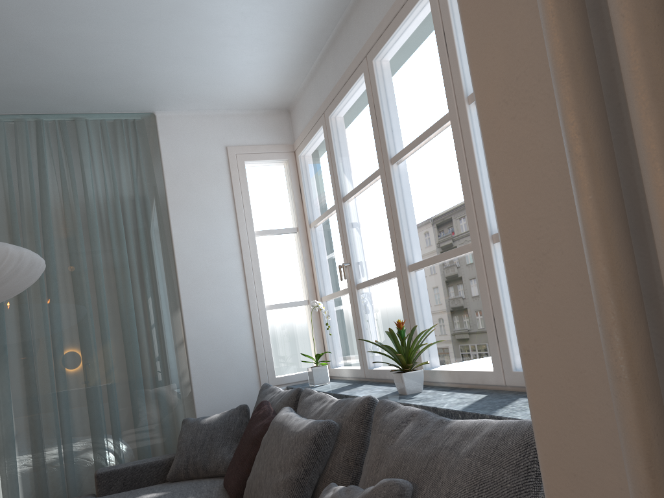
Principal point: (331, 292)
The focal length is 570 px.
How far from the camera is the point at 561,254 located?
0.46 metres

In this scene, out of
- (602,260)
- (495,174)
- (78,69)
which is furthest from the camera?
(78,69)

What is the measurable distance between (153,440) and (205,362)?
584 millimetres

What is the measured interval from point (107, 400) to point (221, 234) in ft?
4.27

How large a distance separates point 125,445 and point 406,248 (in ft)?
52.8

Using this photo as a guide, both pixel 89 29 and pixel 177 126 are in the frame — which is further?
pixel 177 126

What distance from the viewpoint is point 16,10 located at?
2612mm

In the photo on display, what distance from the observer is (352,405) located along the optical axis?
2.05 meters

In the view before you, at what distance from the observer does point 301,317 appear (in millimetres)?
31987

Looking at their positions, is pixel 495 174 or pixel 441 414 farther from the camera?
pixel 441 414

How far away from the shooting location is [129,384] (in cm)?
364

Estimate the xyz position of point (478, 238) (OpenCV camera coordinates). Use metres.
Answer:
(0.55, -0.20, 2.18)

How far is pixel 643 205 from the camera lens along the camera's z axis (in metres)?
0.38

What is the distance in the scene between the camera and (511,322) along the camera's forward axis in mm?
17570

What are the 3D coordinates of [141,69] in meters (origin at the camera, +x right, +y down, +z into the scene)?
(-1.10, -1.28, 3.31)

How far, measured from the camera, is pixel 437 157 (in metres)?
25.7

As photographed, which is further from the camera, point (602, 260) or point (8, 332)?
point (8, 332)

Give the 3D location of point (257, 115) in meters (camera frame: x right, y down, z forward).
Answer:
(-0.54, -1.28, 4.14)

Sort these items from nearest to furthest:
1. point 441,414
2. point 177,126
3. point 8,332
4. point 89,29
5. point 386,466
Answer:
point 386,466 → point 441,414 → point 89,29 → point 8,332 → point 177,126

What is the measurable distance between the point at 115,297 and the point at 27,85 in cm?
133

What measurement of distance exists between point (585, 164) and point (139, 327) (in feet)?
11.9

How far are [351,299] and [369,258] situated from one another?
23774 millimetres

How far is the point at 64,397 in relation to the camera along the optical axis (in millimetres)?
3515
